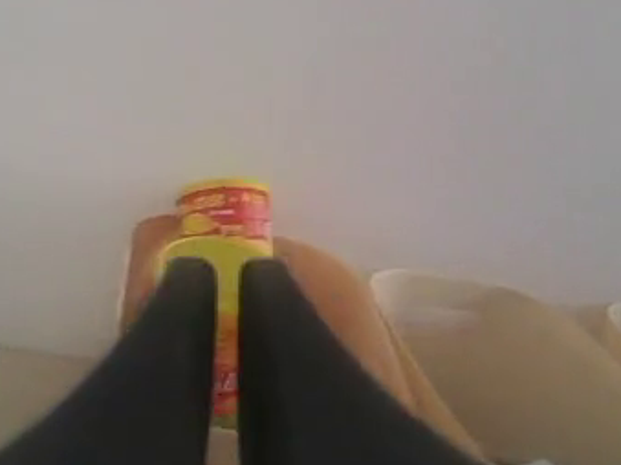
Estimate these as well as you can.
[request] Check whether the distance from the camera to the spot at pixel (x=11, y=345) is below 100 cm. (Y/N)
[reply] Y
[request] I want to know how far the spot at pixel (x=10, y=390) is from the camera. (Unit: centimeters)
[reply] The depth is 68.2 cm.
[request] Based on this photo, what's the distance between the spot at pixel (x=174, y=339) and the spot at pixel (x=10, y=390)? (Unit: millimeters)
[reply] Close to 634 mm.
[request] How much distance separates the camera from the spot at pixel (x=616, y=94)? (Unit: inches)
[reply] Maybe 27.7 in.
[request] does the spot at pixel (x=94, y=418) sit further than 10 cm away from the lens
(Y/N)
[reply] N
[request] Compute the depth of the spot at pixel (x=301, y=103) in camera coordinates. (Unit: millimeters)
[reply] Around 664 mm.
